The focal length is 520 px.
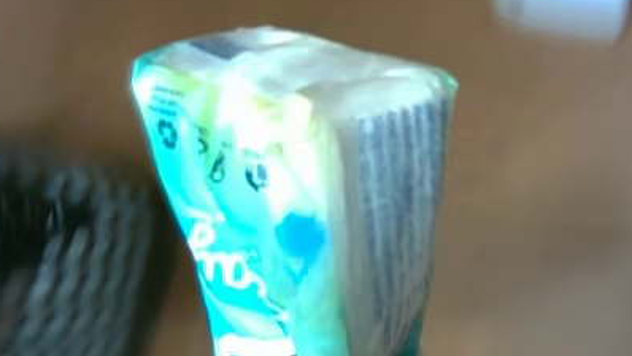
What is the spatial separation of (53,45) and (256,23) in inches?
15.55

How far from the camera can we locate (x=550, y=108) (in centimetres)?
36.3

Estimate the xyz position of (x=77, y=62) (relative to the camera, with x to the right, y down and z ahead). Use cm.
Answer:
(-33.0, -15.9, 74.5)

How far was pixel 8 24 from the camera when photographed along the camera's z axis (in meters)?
0.803

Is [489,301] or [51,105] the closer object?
[489,301]

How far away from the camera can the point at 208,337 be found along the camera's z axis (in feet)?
1.667

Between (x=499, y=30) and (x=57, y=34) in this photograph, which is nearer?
(x=499, y=30)

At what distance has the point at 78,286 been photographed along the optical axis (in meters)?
0.486

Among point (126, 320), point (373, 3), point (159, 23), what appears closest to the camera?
point (373, 3)

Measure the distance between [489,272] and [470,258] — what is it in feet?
0.058

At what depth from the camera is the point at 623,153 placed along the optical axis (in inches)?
12.99

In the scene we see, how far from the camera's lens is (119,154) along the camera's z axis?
647 millimetres

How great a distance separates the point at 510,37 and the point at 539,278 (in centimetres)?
18.5

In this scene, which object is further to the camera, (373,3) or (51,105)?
(51,105)

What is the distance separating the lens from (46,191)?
46.5cm

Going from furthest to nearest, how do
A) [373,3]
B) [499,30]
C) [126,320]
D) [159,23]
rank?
[159,23] → [126,320] → [373,3] → [499,30]

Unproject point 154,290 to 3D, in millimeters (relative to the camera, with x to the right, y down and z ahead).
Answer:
(-173, 121, 565)

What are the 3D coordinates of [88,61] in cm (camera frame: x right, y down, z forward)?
(-30.9, -15.8, 73.0)

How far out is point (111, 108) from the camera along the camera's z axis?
2.221ft

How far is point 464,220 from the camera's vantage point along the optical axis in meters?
0.384

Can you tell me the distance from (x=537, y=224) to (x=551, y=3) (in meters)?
0.167

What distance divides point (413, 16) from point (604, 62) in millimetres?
163

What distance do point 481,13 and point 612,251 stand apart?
0.209m
